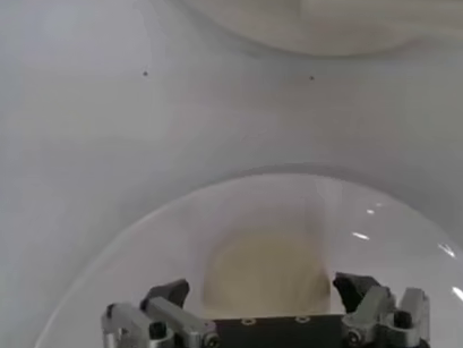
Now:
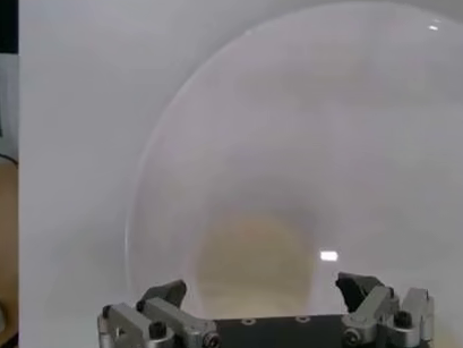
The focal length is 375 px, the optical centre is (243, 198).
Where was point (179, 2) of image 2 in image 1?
[70, 168]
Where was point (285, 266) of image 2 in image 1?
out of view
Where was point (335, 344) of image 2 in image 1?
on the gripper
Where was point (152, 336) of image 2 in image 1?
on the gripper
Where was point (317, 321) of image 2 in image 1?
on the gripper
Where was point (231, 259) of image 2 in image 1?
out of view
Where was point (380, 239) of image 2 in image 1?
out of view
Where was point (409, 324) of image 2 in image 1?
on the gripper
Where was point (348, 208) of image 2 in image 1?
out of view
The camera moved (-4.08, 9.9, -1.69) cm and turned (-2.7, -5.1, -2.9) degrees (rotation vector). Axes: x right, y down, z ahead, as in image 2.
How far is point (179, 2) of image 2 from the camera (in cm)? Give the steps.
Same point in image 1: (70, 168)
Lens distortion: small
With the camera's turn undone = (70, 168) rotated by (2.7, 5.1, 2.9) degrees = (110, 144)
Disparity in y = 144 - 2 = 142 px
Pixels from centre = 144 - 198 = -54 px
Depth = (focal length · move down - pixels from centre · move ahead) / disparity = (375 · 9.9 - (-54) · (-1.69)) / 142 = (3712.5 - 91.26) / 142 = 3621.24 / 142 = 25.5 cm
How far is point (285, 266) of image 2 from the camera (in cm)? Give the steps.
Same point in image 1: out of view, so can't triangulate
Depth by eye ≈ 25.8 cm
